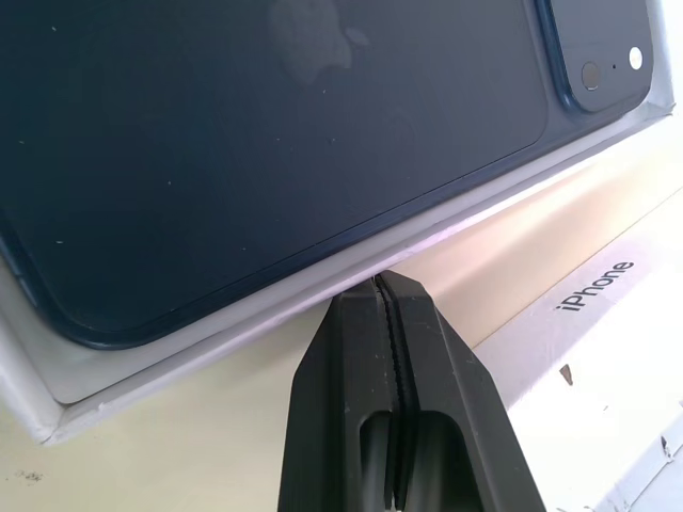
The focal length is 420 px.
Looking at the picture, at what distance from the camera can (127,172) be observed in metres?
0.07

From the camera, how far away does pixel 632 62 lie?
0.13 m

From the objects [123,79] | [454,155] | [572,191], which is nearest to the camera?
[123,79]

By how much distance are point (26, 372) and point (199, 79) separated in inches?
2.35

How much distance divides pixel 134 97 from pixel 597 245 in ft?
0.51

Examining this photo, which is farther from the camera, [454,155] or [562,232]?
[562,232]

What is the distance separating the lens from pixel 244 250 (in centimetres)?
8.1

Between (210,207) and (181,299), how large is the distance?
0.058 ft

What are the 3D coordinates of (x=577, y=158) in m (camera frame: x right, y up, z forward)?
(0.071, 0.028, 0.122)

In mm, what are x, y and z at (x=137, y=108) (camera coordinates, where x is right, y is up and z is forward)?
(-35, 26, 73)

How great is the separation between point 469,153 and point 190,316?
74 millimetres

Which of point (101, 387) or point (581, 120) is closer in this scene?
point (101, 387)

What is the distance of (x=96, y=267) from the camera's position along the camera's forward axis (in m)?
0.07

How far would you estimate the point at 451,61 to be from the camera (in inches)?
3.80

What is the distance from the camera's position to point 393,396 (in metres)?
0.06

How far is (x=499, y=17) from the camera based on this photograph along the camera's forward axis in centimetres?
10.3

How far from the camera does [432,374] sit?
0.06m

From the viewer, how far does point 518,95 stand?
0.353ft

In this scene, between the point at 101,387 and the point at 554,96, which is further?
the point at 554,96

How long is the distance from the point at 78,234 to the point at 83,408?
31mm

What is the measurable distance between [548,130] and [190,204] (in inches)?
3.80

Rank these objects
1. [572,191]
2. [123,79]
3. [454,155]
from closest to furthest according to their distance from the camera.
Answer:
[123,79] → [454,155] → [572,191]

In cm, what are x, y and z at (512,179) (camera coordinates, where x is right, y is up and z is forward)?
(4.6, 2.0, 11.0)
